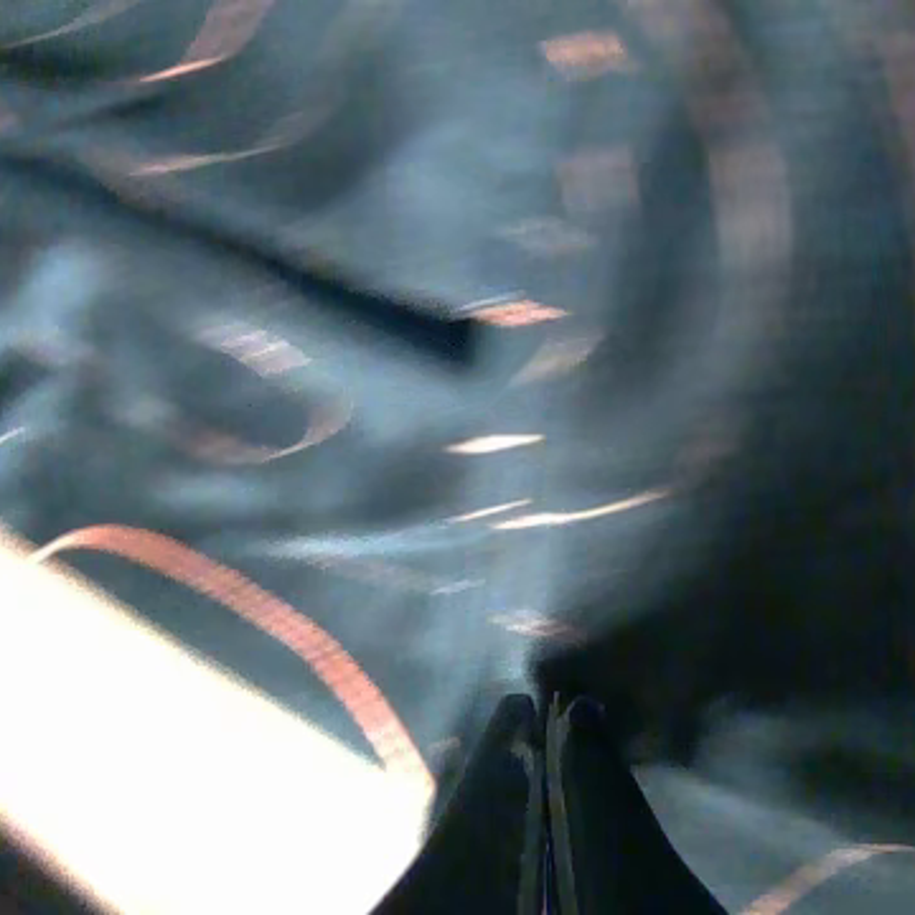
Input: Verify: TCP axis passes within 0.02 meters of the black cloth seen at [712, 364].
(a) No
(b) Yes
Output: a
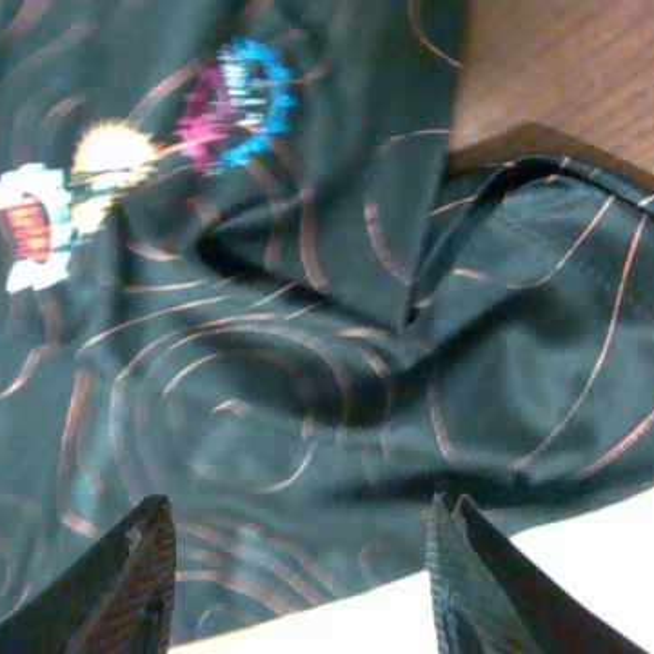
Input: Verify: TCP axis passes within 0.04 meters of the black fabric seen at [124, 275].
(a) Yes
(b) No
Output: b
